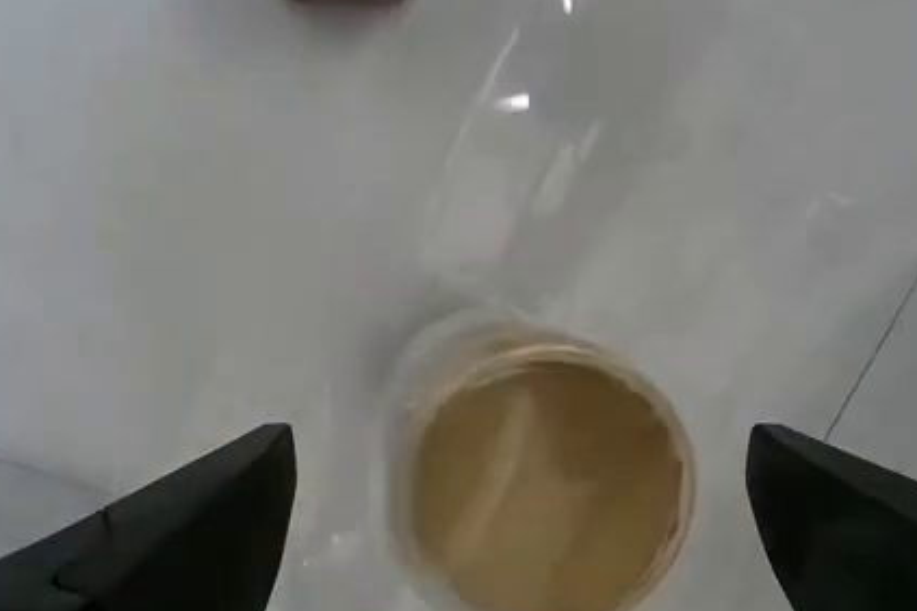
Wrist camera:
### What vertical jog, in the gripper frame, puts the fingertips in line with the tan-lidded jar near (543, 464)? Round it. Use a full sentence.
The vertical component of the tan-lidded jar near (543, 464)'s offset from the gripper axis, in the wrist image, is 1 cm down.

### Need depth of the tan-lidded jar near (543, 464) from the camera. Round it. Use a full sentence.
The estimated depth of the tan-lidded jar near (543, 464) from the camera is 13 cm.

